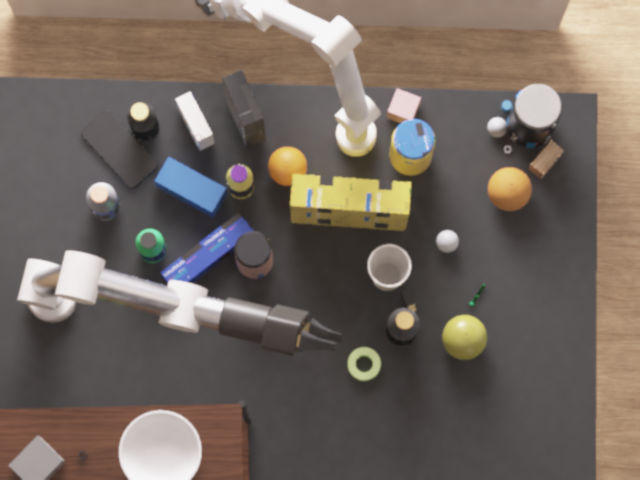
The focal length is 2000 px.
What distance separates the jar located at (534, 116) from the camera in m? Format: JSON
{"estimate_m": 3.54}
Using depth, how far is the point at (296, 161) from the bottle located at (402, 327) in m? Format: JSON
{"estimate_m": 0.37}
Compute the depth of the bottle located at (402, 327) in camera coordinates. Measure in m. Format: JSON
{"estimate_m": 3.47}
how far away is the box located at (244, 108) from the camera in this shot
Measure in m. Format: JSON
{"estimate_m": 3.52}
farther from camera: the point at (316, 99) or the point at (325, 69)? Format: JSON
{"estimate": "point at (325, 69)"}
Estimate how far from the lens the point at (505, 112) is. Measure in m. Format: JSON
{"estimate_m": 3.69}
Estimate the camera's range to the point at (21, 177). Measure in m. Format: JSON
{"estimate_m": 3.67}
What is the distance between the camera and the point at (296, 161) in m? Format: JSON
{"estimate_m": 3.62}
